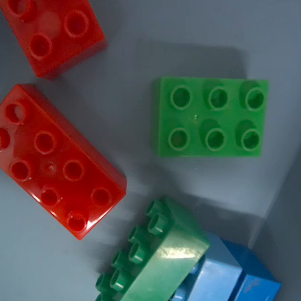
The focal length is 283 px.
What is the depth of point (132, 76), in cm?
13.7
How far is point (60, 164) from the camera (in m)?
0.123
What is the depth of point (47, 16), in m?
0.111
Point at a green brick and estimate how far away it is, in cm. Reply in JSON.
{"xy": [153, 270], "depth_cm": 12.5}
